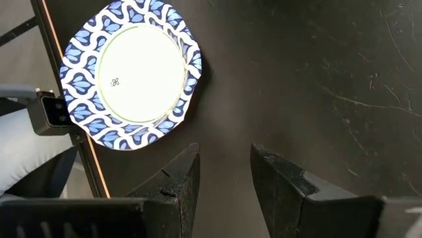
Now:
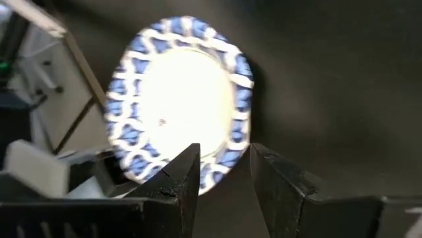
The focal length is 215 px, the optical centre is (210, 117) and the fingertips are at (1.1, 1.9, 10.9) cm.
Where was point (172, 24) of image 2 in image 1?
[151, 3]
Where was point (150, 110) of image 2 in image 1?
[106, 68]
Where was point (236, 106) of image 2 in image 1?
[183, 89]
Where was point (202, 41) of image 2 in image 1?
[172, 28]
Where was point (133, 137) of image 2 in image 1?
[83, 86]
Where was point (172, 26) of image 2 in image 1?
[150, 5]
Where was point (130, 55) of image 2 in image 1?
[104, 12]
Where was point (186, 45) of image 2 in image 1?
[158, 26]
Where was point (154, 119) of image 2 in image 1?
[108, 77]
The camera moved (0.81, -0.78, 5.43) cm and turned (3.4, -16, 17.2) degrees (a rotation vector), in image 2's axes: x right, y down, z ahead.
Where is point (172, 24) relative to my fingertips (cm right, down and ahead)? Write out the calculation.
Match in image 1: (151, 3)
Lens distortion: small, but the shift is too small to rely on once the turn is undone
Depth by eye ≈ 22.0 cm
Right of the camera = (x − centre x) × depth ÷ focal length = (172 − 210) × 22.0 ÷ 215 = -3.9 cm
Down from the camera = (y − centre y) × depth ÷ focal length = (24 − 117) × 22.0 ÷ 215 = -9.5 cm
Offset = (right, down, depth) − fingertips = (-3.9, -9.5, 22.0) − (1.1, 1.9, 10.9) = (-5.0, -11.4, 11.1) cm
Between the fingers? no
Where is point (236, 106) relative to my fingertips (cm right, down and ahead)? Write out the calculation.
Match in image 1: (183, 89)
Lens distortion: small
With the camera's turn undone = (183, 89) rotated by (-3.4, 16, -17.2) degrees = (237, 102)
Parallax in y = 102 − 106 = -4 px, too small to triangulate
Depth by eye ≈ 18.8 cm
Right of the camera = (x − centre x) × depth ÷ focal length = (236 − 210) × 18.8 ÷ 215 = 2.3 cm
Down from the camera = (y − centre y) × depth ÷ focal length = (106 − 117) × 18.8 ÷ 215 = -1.0 cm
Offset = (right, down, depth) − fingertips = (2.3, -1.0, 18.8) − (1.1, 1.9, 10.9) = (1.2, -2.9, 7.9) cm
Between the fingers? no
